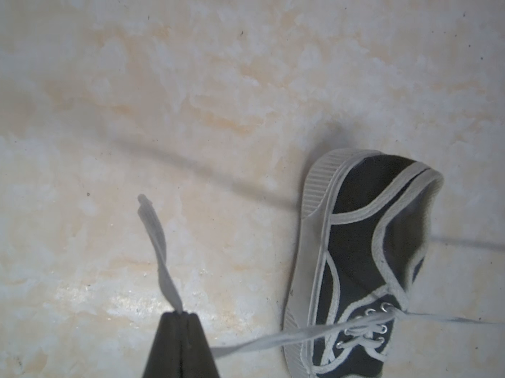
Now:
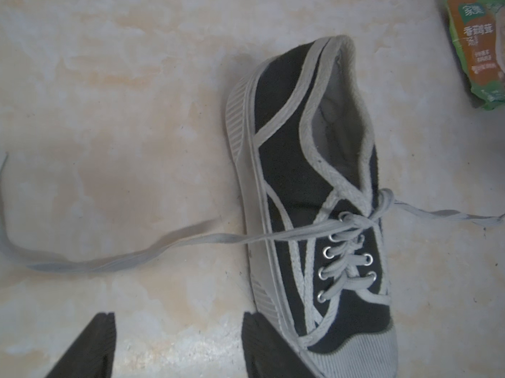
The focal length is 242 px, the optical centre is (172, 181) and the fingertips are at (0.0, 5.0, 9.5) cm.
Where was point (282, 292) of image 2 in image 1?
[311, 333]
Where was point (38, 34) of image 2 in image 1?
[174, 68]
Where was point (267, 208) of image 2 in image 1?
[323, 271]
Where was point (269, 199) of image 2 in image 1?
[327, 266]
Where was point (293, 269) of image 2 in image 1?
[327, 321]
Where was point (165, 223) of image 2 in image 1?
[234, 250]
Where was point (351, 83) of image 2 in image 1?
[427, 206]
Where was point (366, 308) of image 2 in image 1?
[367, 360]
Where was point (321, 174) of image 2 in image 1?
[379, 271]
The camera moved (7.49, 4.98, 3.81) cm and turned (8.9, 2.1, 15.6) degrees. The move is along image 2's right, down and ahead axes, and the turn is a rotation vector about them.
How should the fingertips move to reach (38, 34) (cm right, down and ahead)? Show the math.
Match in image 1: (174, 68)
Lens distortion: small
With the camera's turn undone = (174, 68) rotated by (-8.9, -2.1, -15.6) degrees = (141, 115)
Disparity in x = 141 - 38 = 103 px
Pixels from centre = 141 - 172 = -31 px
Depth = (focal length * move right - pixels from centre * move ahead) / disparity = (242 * 7.49 - (-31) * 3.81) / 103 = (1812.58 - (-118.11)) / 103 = 1930.69 / 103 = 18.7 cm
Right of the camera ≈ -10.4 cm
Down from the camera ≈ -10.7 cm
From the fingertips = (right, down, depth) - fingertips = (-10.4, -10.7, 18.7) - (0.0, 5.0, 9.5) = (-10.4, -15.7, 9.2) cm
Between the fingers? no
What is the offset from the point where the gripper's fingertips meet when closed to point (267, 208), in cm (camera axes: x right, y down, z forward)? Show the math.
Match in image 1: (323, 271)
Lens distortion: small
With the camera's turn undone = (323, 271) rotated by (-8.9, -2.1, -15.6) degrees = (344, 268)
Disparity in x = 344 - 267 = 77 px
Pixels from centre = 344 - 172 = 172 px
Depth = (focal length * move right - pixels from centre * move ahead) / disparity = (242 * 7.49 - 172 * 3.81) / 77 = (1812.58 - 655.32) / 77 = 1157.26 / 77 = 15.0 cm
Right of the camera ≈ 5.9 cm
Down from the camera ≈ 1.5 cm
From the fingertips = (right, down, depth) - fingertips = (5.9, 1.5, 15.0) - (0.0, 5.0, 9.5) = (5.9, -3.5, 5.5) cm
Between the fingers? no
